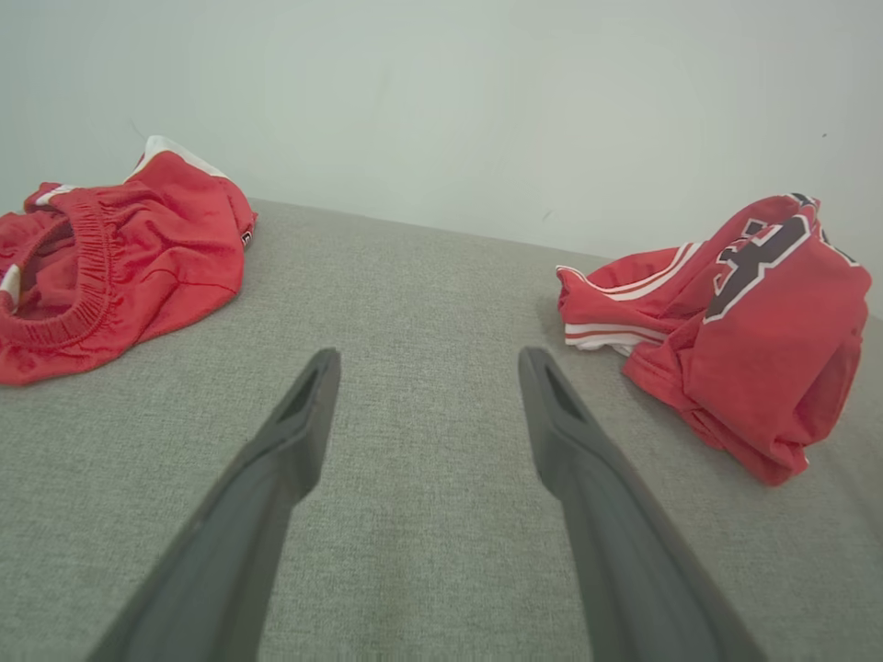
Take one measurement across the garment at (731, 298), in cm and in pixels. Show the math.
Actual size ≈ 14.9 cm
Endpoints: (659, 399), (805, 196)
Size in pixels = √((805 − 659)² + (399 − 196)²) = 250 px
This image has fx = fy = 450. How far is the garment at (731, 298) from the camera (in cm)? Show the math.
Depth = focal length × actual size ÷ size in pixels = 450 × 14.9 ÷ 250 = 26.8 cm
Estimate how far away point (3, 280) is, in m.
0.248
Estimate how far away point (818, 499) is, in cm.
26.0
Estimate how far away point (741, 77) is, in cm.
59.9
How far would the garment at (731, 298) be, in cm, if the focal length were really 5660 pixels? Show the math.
Depth = focal length × actual size ÷ size in pixels = 5660 × 14.9 ÷ 250 = 337.3 cm
